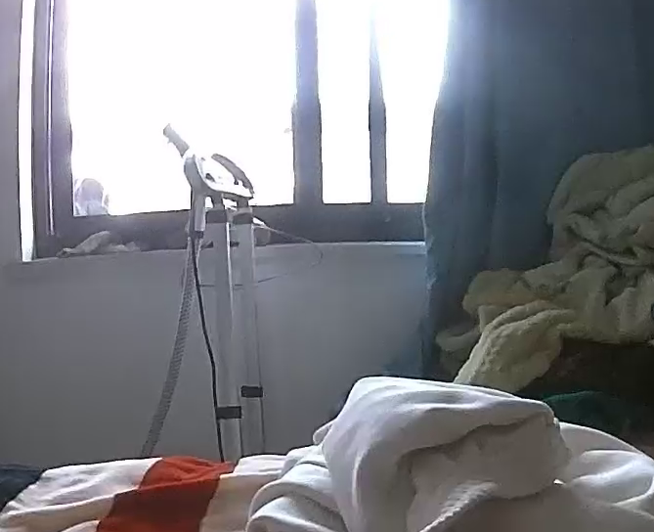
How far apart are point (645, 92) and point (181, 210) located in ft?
4.167

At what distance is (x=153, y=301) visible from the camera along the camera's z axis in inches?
71.84

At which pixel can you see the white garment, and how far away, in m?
[476,516], 0.460 m

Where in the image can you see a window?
[241, 7]

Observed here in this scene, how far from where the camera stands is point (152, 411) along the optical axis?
1.788 meters

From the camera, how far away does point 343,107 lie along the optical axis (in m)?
1.964

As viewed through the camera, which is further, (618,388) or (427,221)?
(427,221)

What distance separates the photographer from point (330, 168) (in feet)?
6.483

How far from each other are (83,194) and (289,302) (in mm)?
667

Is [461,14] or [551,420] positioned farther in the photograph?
[461,14]

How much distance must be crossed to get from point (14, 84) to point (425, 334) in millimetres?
1275

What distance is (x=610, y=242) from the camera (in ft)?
5.213

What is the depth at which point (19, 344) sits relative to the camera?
1.810 m

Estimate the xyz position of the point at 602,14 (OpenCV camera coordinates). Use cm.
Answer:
(71.2, -68.8, 175.3)

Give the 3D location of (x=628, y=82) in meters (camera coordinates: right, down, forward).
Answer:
(0.778, -0.506, 1.766)

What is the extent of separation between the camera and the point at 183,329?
1722 millimetres

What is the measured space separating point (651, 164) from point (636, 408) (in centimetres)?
61.8

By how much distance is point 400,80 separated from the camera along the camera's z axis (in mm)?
1935

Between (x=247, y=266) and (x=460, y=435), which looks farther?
(x=247, y=266)
